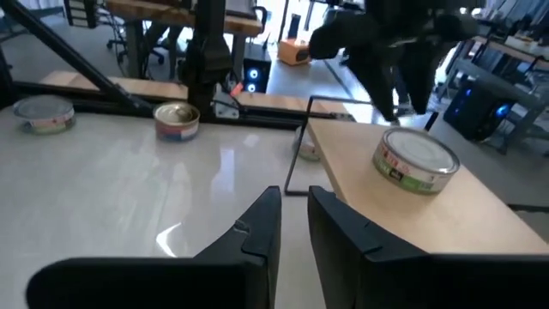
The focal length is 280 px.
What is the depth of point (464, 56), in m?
3.253
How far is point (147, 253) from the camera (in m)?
0.348
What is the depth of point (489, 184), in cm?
216.1
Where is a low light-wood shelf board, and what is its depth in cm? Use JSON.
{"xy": [428, 215], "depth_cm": 28.1}
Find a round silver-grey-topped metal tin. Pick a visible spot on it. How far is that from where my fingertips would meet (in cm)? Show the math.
Where the fingertips would meet: at (301, 202), depth ~ 10.9 cm
Round silver-grey-topped metal tin: at (415, 161), depth ~ 28.8 cm
Ahead = object depth - fingertip depth = 28.8 - 10.9 = 17.9 cm
Right of the fingertips ~ 13.5 cm
Down from the fingertips ~ -1.1 cm
Straight-line distance = sqrt(ahead**2 + right**2 + down**2) = sqrt(17.9**2 + 13.5**2 + (-1.1)**2) = 22.4 cm
